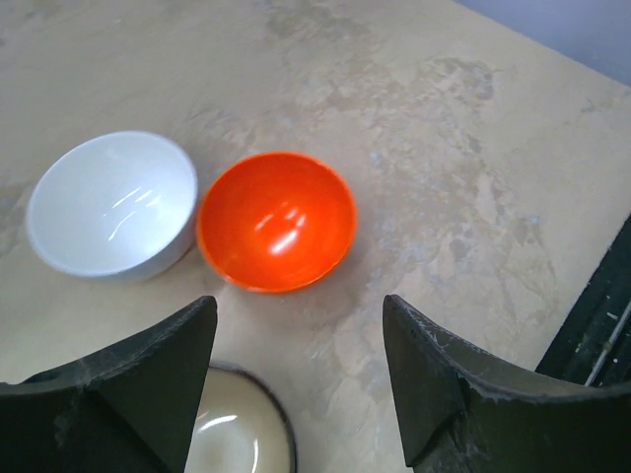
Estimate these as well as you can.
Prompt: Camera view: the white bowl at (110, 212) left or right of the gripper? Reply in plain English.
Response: For the white bowl at (110, 212), it's left.

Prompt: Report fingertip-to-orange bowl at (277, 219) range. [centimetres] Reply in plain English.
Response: It measures 16.9 centimeters.

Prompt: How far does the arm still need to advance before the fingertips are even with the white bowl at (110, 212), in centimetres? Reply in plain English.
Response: That'd be 14.1 centimeters.

